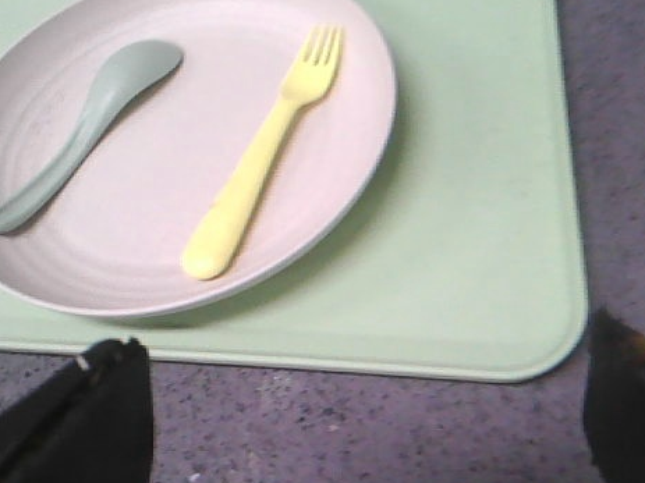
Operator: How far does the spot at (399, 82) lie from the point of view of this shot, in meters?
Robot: 0.36 meters
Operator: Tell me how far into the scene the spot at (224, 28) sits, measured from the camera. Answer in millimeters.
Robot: 399 millimeters
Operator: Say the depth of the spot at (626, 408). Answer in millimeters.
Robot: 100 millimeters
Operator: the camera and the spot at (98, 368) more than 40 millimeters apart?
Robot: yes
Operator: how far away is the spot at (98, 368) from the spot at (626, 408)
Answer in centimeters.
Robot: 8 centimeters
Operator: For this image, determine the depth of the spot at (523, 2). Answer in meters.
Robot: 0.38 meters
